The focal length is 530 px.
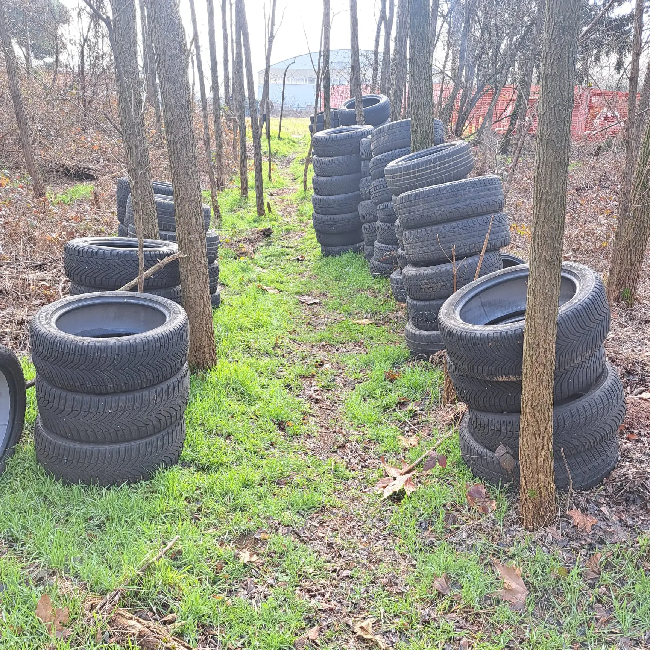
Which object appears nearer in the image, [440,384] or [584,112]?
[440,384]

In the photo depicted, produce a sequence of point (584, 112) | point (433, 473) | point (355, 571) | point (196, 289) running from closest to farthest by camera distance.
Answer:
point (355, 571)
point (433, 473)
point (196, 289)
point (584, 112)

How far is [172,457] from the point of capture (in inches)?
148

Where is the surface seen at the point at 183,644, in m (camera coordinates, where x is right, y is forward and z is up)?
(-0.67, 2.51, -1.53)

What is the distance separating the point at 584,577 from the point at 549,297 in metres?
1.52

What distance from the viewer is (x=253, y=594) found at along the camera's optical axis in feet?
9.29

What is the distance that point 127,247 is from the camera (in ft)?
19.0

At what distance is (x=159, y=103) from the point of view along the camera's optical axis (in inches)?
577

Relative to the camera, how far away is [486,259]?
17.3ft

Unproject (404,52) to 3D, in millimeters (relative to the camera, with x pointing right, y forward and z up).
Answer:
(1610, 10641, 5507)

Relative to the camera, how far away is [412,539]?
3211mm

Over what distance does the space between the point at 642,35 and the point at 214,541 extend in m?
6.97

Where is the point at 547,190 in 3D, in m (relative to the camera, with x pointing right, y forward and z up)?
(1.20, 2.84, 0.72)

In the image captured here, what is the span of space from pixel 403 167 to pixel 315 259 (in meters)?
4.03

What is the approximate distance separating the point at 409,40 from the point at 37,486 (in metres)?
6.30

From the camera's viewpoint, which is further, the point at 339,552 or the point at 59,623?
the point at 339,552

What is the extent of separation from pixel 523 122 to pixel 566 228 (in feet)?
6.72

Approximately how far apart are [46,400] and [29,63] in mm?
19468

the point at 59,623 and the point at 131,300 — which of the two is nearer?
the point at 59,623

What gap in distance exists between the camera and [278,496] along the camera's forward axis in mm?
3594

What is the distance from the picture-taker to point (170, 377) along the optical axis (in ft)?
12.3

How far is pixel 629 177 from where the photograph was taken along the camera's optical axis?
18.7 ft

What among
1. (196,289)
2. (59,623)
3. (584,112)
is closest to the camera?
(59,623)
